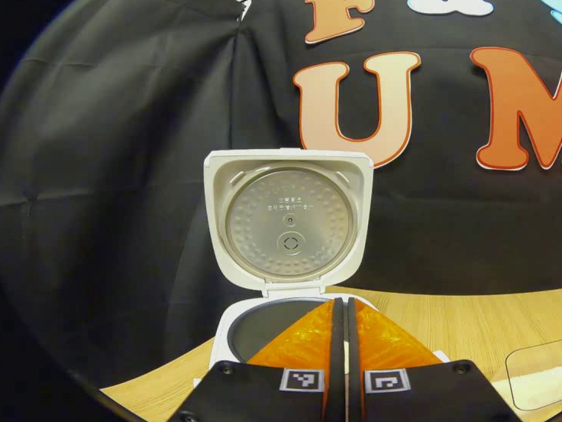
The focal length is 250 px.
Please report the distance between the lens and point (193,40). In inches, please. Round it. 24 inches
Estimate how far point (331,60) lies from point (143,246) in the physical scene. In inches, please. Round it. 30 inches
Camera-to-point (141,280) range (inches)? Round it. 23 inches
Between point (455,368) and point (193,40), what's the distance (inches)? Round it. 39 inches
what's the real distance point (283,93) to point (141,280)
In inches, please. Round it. 29 inches
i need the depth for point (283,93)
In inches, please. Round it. 26 inches
